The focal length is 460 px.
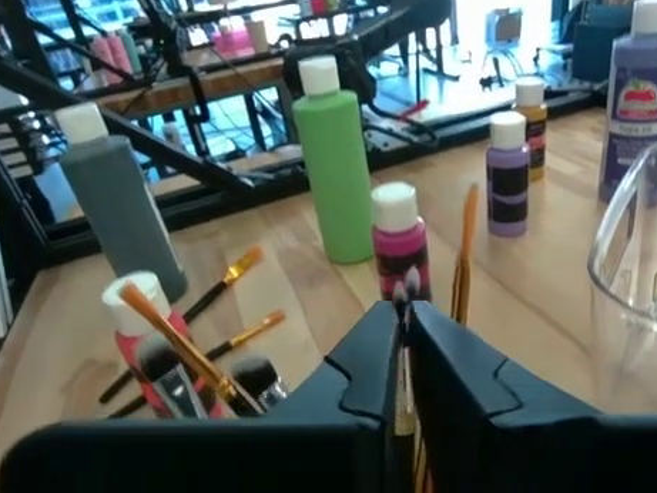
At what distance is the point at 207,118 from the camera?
4.503 feet

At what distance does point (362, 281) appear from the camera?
1.214ft

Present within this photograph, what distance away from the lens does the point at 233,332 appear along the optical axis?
348mm

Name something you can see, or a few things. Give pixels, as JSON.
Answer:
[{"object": "thin brush", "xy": [406, 366]}]

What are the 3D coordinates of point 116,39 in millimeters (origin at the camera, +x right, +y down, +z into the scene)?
(-750, -738, 1703)

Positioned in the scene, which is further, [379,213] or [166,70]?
[166,70]

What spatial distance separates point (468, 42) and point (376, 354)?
4.91 metres

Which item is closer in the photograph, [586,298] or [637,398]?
[637,398]

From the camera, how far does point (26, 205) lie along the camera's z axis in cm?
47.2

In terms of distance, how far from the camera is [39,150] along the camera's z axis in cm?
138.5

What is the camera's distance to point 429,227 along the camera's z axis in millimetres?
422

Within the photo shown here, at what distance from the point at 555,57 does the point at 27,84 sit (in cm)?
418.4

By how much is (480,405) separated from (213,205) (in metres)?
0.48

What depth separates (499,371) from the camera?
69 mm

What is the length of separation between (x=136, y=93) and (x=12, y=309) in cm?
104.6

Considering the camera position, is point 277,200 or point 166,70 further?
point 166,70

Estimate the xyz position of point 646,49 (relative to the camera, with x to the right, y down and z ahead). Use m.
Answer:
(0.237, -0.148, 0.325)

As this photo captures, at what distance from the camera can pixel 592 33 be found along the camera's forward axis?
2894mm
